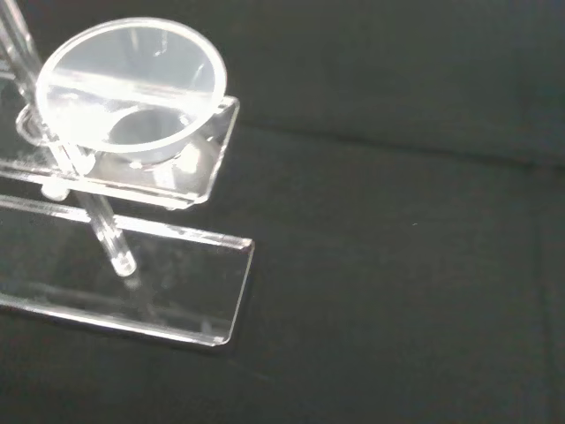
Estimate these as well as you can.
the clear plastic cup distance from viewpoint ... 307 mm
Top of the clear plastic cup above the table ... 222 mm
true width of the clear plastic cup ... 94 mm
